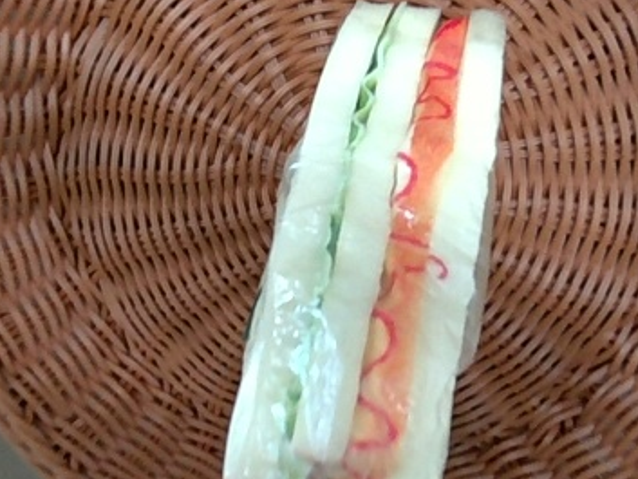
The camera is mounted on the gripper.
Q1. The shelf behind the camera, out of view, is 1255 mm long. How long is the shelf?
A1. 1255 mm

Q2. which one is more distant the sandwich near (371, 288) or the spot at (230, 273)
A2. spot at (230, 273)

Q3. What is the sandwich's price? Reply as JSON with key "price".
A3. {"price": "can't tell from the photo"}

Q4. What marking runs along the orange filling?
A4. A squiggly red line runs along it.

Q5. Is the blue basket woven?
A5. The basket is woven, but it is brown, not blue.

